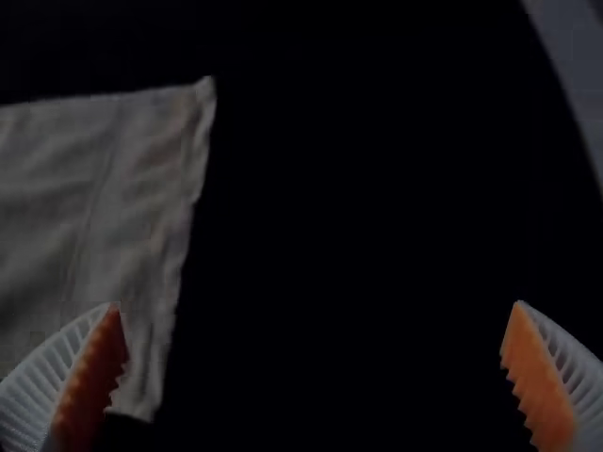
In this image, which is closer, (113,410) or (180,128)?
(113,410)

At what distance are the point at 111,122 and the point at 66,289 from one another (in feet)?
0.504

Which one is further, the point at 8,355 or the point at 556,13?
the point at 556,13

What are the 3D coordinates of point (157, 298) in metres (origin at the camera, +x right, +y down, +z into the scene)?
(-0.096, 0.039, 0.319)

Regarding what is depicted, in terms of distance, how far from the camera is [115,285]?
1.060 ft

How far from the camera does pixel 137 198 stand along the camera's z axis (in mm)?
358

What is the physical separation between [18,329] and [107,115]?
0.200 metres

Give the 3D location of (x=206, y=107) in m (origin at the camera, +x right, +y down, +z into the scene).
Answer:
(-0.082, -0.105, 0.402)

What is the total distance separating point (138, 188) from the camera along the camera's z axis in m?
0.362

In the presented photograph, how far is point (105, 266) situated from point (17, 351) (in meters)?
0.092

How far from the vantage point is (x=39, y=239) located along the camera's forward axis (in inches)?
13.44

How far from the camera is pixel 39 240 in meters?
0.341

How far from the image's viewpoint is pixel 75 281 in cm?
32.5

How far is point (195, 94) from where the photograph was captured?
0.410 m

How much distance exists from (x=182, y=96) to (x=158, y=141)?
0.169ft

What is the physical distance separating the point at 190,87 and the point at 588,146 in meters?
0.347

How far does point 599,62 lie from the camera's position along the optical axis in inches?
17.56

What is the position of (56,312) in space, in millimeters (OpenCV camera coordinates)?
(-172, 51, 312)

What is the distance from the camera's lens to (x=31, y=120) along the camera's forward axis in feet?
1.343

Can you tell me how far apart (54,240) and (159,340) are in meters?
0.119
